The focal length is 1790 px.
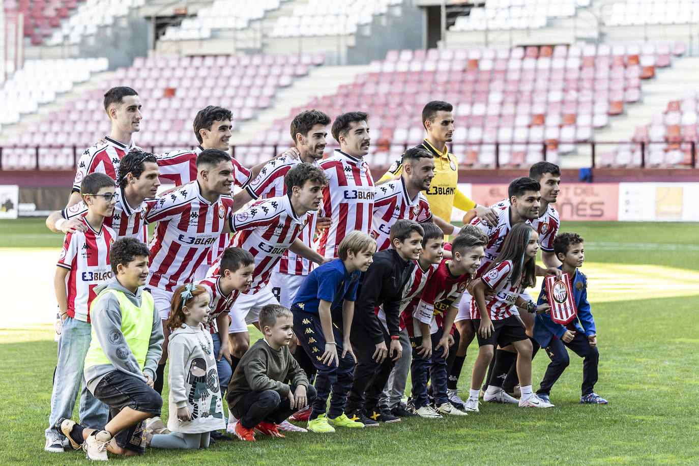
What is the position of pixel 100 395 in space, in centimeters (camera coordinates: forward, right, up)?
(990, -138, -90)

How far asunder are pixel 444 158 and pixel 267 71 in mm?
51967

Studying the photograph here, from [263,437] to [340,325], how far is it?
1.16 meters

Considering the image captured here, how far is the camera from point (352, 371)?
459 inches

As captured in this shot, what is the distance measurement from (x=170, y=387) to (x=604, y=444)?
8.42ft

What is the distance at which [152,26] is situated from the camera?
77000mm

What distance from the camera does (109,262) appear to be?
10734 millimetres

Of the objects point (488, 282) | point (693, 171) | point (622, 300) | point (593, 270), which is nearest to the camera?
point (488, 282)

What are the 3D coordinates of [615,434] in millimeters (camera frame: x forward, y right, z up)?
(11008, 1641, -1240)

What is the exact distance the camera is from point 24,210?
54.5 m

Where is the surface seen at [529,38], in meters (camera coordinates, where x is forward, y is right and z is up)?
(61.72, 6.21, 6.72)

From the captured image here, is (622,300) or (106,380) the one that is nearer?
(106,380)

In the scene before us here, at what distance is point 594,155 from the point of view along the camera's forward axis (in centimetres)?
4884

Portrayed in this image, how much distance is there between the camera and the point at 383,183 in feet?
44.6

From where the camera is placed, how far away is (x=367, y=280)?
11719 millimetres

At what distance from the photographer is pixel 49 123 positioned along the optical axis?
6694 centimetres

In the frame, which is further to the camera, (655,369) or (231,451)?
(655,369)

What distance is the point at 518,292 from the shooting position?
13148 mm

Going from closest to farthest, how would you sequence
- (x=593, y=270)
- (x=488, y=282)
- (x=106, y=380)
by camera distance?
(x=106, y=380), (x=488, y=282), (x=593, y=270)

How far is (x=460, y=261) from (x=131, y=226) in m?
2.33

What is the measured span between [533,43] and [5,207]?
19095mm

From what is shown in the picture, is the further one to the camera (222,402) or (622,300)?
(622,300)

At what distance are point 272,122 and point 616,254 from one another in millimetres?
29023
